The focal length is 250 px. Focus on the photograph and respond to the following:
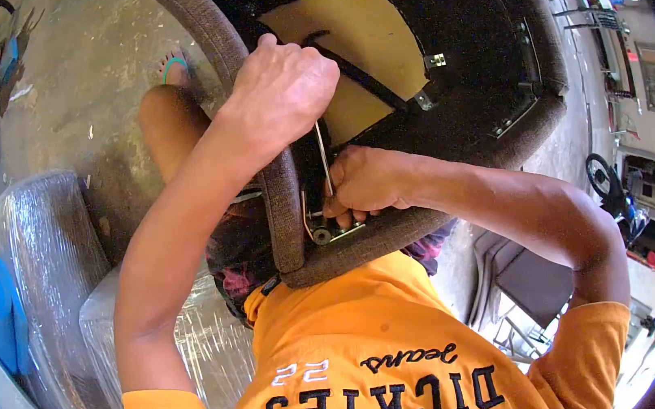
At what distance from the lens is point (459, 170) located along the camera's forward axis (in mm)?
190

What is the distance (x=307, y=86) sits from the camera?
0.592ft

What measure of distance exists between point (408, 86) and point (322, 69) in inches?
16.27

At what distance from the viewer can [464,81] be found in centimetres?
50.3

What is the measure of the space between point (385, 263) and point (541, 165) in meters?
1.74

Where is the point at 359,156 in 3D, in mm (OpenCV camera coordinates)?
(32, -46, 240)

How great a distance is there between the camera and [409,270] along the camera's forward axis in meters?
0.33

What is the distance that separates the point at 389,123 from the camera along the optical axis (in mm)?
552

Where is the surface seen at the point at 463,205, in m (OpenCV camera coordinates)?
(0.120, 0.001, 0.197)

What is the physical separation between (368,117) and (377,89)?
2.79 inches

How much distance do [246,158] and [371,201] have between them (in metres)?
0.12

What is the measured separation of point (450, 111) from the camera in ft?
1.75

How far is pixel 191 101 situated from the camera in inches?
13.52

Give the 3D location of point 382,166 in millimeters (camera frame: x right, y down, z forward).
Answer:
(50, -33, 218)

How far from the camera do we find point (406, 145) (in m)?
0.57

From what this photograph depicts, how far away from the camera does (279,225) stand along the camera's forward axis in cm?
25.7
